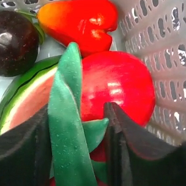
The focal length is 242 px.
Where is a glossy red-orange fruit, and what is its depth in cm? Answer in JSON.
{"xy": [82, 22], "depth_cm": 21.8}
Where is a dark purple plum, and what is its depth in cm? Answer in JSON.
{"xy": [5, 41], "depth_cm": 21.5}
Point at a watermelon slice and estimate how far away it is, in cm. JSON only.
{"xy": [27, 98], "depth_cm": 21.4}
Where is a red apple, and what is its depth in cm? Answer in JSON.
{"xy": [121, 84], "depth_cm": 18.2}
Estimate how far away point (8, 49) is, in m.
0.216
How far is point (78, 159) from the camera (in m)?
0.111
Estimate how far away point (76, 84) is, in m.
0.124
